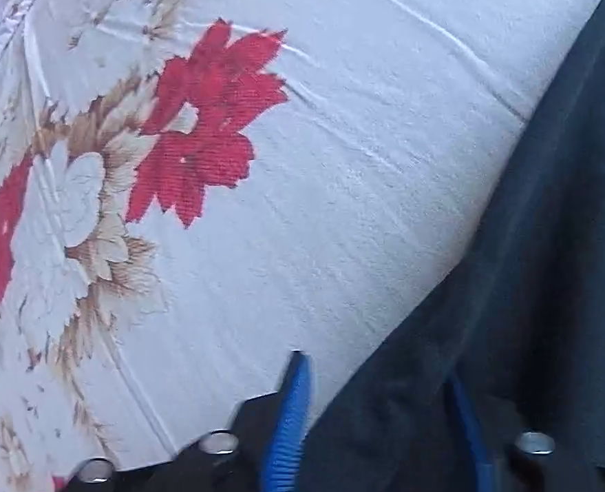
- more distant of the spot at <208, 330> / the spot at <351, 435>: spot at <208, 330>
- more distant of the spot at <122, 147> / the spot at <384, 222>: spot at <122, 147>
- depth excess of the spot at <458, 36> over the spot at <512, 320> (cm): 3.2
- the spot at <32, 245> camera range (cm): 27.2
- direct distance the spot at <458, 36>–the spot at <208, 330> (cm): 16.6
